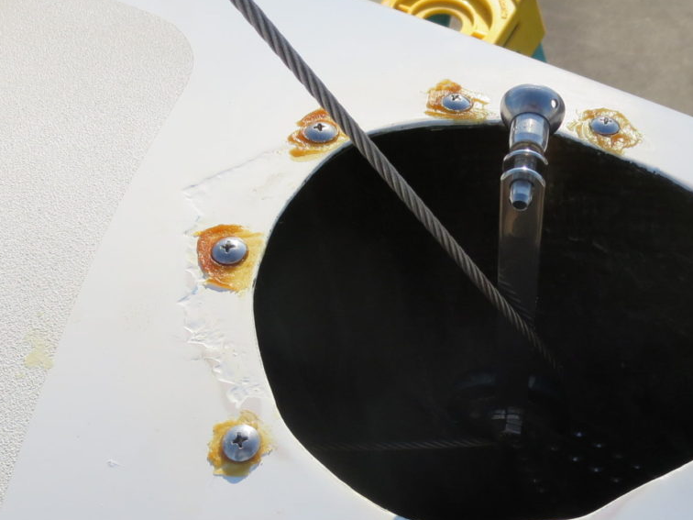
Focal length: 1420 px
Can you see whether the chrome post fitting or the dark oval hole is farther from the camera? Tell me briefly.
It would be the dark oval hole.
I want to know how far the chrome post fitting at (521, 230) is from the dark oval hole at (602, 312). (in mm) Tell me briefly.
Just about 72 millimeters.
